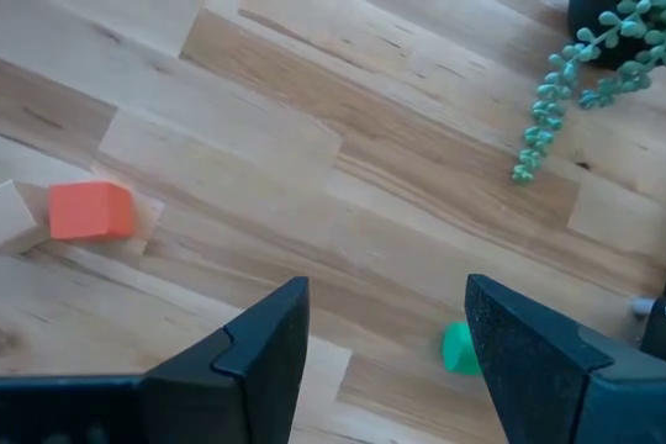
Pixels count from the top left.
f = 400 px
How much approach distance remains between the fingertips and the tan cube located at (3, 216)? Answer in a sentence.
The gripper's remaining advance to be level with the tan cube located at (3, 216) is 101 mm.
Does reaching the red-orange cube located at (90, 205) mean moving the hand left or right? Answer in a sentence.
Relative to my fingers, the red-orange cube located at (90, 205) is on my left.
How much more must the gripper move forward for its fingers to be level with the red-orange cube located at (90, 205)? Answer in a sentence.
The approach depth from the fingertips to the red-orange cube located at (90, 205) is about 108 mm.
